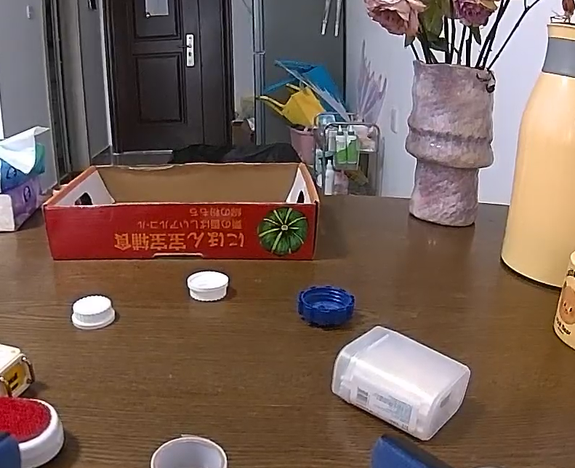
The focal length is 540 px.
Operator: what is the distance from camera to the spot at <266, 18> minus the distance to the spot at <205, 215>
Robot: 254.3 centimetres.
Operator: How far is the spot at <211, 223> from where the picture was taken?
Robot: 63.2 centimetres.
Operator: The spot at <432, 185> and the spot at <308, 148>: which of them is farther from the lens?
Robot: The spot at <308, 148>.
Operator: What's the distance between the spot at <266, 18> and the spot at <432, 185>?
Robot: 269.2 centimetres.
Operator: Which one's further back, the spot at <122, 373> or the spot at <313, 28>?
Robot: The spot at <313, 28>.
Operator: I'm wondering how far the spot at <122, 373> is from the spot at <313, 28>.
Robot: 313.9 centimetres.
